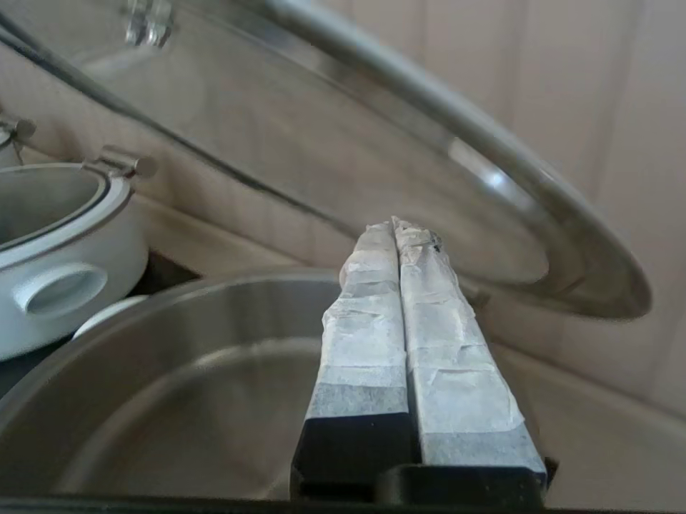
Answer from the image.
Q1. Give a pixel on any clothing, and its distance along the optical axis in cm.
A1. I'd need a view that shows the clothing, and this one doesn't.

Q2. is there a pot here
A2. yes

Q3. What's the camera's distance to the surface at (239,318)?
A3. around 39.0 centimeters

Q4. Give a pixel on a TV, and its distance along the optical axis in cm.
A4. I don't see a TV.

